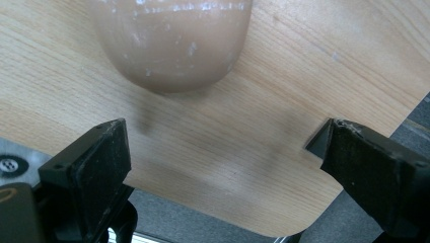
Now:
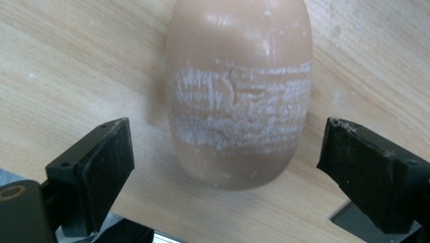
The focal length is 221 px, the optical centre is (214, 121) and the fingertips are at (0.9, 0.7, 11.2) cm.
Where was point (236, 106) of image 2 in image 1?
out of view
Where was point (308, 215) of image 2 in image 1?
[280, 143]
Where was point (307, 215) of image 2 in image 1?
[279, 144]
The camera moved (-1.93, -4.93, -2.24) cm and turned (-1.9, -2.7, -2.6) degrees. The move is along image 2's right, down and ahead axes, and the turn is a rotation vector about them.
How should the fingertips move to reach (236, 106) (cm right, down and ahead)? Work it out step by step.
Same point in image 1: out of view, so can't triangulate
Depth ≈ 7.1 cm
Right of the camera = (x - centre x) * depth / focal length = (236 - 214) * 7.1 / 221 = 0.7 cm
Down from the camera = (y - centre y) * depth / focal length = (106 - 121) * 7.1 / 221 = -0.5 cm
Offset = (right, down, depth) - fingertips = (0.7, -0.5, 7.1) - (0.9, 0.7, 11.2) = (-0.2, -1.2, -4.1) cm
Between the fingers? no
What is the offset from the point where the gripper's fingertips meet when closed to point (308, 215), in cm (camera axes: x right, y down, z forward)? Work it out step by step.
Same point in image 1: (280, 143)
Lens distortion: small
Without the rotation = (280, 143) rotated by (1.9, 2.7, 2.6) degrees = (290, 139)
Shift in y = 139 - 215 = -76 px
Pixels from centre = 139 - 121 = 18 px
Depth = (focal length * move down - pixels from centre * move ahead) / shift = (221 * (-4.93) - 18 * (-2.24)) / (-76) = (-1089.53 - (-40.32)) / (-76) = -1049.21 / (-76) = 13.8 cm
Right of the camera = (x - centre x) * depth / focal length = (308 - 214) * 13.8 / 221 = 5.9 cm
Down from the camera = (y - centre y) * depth / focal length = (215 - 121) * 13.8 / 221 = 5.9 cm
Offset = (right, down, depth) - fingertips = (5.9, 5.9, 13.8) - (0.9, 0.7, 11.2) = (5.0, 5.2, 2.6) cm
Between the fingers? no
